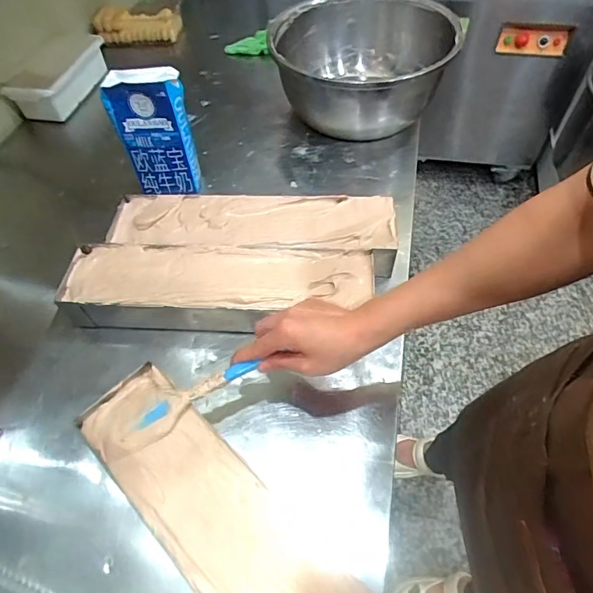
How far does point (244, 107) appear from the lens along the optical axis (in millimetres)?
909

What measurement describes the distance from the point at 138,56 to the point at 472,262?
42.15 inches

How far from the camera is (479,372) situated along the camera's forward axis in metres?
1.373

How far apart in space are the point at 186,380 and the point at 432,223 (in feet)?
4.803

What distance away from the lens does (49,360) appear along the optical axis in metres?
0.563

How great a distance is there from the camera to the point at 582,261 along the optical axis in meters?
0.339

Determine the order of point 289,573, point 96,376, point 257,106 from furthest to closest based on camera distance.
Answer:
1. point 257,106
2. point 96,376
3. point 289,573

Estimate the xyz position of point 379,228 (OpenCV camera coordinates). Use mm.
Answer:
(115, -94, 589)

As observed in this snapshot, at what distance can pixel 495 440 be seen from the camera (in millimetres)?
518

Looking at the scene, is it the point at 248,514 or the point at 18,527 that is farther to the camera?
the point at 18,527

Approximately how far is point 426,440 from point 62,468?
977mm

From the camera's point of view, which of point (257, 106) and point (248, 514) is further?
point (257, 106)

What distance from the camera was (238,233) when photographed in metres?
0.598

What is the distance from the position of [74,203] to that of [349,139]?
1.779 feet

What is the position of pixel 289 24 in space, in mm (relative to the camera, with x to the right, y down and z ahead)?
(-13, -519, 813)

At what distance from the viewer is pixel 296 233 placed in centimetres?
58.9

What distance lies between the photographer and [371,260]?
55.2 cm

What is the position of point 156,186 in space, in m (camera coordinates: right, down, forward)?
(-0.237, -0.186, 0.724)

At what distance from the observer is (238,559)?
37.0cm

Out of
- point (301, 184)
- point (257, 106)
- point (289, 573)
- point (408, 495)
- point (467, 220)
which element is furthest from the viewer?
point (467, 220)

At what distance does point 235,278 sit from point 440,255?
4.269 ft

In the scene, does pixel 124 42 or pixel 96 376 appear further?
pixel 124 42

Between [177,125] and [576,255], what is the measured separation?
0.549 metres
